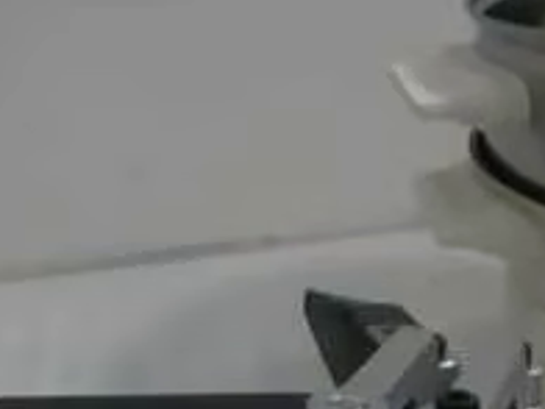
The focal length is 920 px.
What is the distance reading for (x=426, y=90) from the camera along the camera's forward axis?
42.6 centimetres

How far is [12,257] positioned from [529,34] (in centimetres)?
49.1

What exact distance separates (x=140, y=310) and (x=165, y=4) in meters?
0.231

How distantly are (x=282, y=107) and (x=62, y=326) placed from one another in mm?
239

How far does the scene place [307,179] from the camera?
75.2cm

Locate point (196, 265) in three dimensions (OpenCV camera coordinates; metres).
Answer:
(-0.062, 0.048, 0.736)

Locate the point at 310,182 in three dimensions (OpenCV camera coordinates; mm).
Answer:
(27, -18, 753)

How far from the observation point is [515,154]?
42.8cm

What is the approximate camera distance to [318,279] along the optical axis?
0.694m

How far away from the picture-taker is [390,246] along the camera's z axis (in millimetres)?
742

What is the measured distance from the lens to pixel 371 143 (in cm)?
74.8

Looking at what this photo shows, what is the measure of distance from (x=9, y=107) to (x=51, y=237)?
115 mm

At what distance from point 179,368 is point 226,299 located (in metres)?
0.094

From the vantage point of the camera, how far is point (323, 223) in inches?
30.15

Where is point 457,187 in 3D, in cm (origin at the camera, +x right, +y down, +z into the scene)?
(8.5, -0.9, 46.2)

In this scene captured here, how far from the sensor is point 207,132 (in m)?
0.729

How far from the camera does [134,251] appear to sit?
75.3cm

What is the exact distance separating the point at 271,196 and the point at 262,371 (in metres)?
0.200
